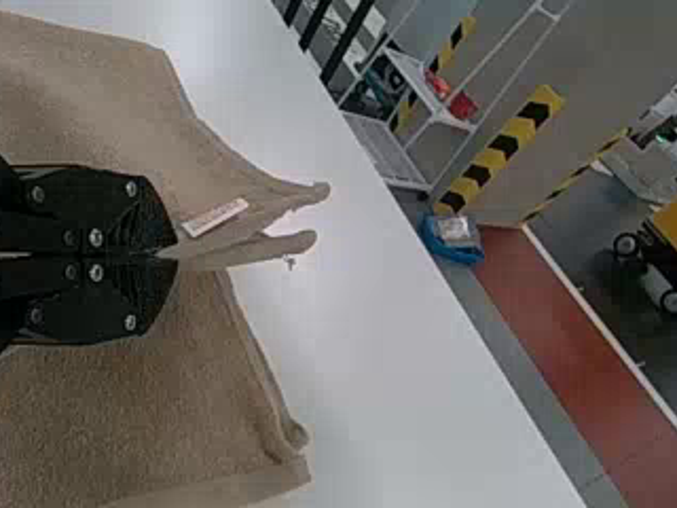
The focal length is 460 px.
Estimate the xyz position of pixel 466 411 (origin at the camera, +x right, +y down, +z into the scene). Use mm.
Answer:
(110, 136, 399)

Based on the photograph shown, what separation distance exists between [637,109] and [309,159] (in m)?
2.504

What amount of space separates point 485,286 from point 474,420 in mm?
2030

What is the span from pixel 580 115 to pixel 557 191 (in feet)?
2.075

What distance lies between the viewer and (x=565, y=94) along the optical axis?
2.057 metres

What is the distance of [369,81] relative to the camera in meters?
2.898

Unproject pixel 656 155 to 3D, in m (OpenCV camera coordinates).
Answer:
(3.906, -1.209, 5.656)

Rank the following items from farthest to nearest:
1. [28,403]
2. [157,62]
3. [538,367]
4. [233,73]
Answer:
[538,367] → [233,73] → [157,62] → [28,403]

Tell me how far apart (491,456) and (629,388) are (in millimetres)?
2530

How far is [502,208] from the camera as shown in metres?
2.685

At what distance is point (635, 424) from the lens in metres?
2.222

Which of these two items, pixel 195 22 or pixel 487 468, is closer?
pixel 487 468

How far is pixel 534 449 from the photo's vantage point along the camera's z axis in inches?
16.19

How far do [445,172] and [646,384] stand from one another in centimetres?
163.1

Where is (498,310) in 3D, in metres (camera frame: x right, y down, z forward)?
(0.774, 0.272, 2.243)

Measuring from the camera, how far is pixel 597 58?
1952 millimetres

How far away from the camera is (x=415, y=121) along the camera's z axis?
2.640m

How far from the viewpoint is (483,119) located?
221.7 centimetres

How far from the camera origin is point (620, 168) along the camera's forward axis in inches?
226.29

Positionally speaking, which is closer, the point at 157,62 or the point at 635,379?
the point at 157,62

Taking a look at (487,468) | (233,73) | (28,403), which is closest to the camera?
(28,403)

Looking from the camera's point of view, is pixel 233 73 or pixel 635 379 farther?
pixel 635 379

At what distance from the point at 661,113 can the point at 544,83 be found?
759.4 centimetres
